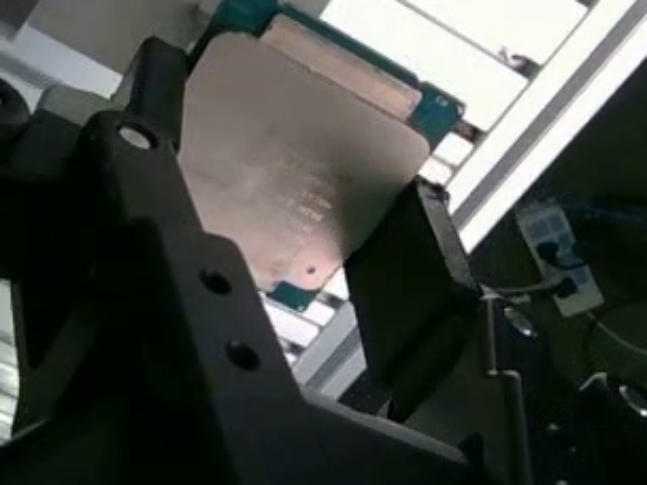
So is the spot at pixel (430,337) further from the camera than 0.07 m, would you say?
yes
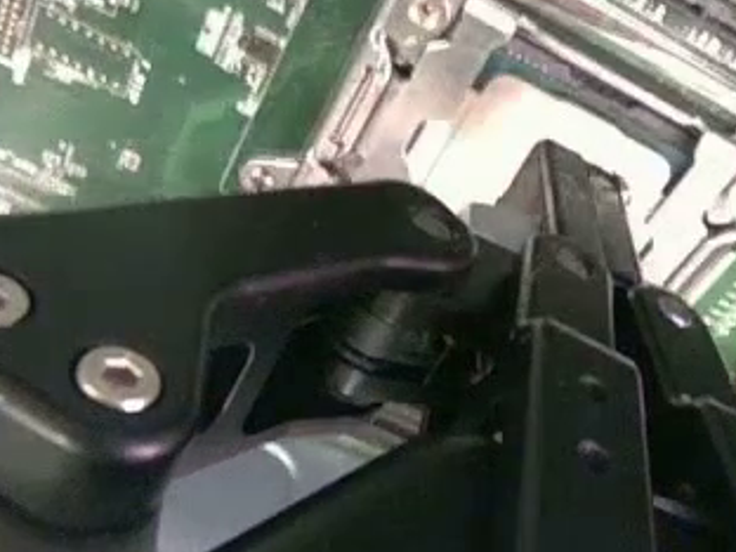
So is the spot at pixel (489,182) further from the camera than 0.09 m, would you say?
yes
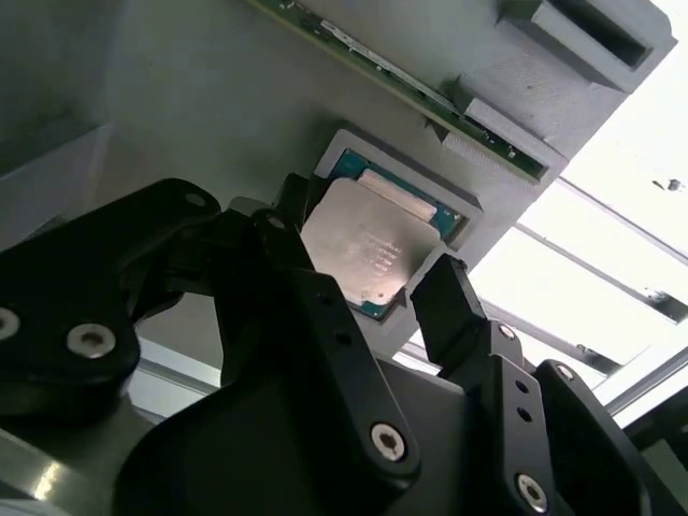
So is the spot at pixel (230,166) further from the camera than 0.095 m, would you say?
yes
